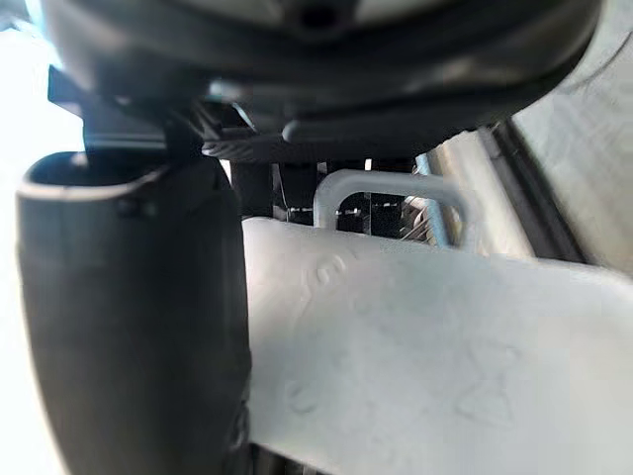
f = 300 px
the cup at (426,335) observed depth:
74 millimeters
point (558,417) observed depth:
62 millimeters
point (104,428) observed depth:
49 millimeters
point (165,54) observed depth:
42 millimeters
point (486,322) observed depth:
76 millimeters
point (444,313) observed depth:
77 millimeters
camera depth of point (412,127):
61 millimeters
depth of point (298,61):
44 millimeters
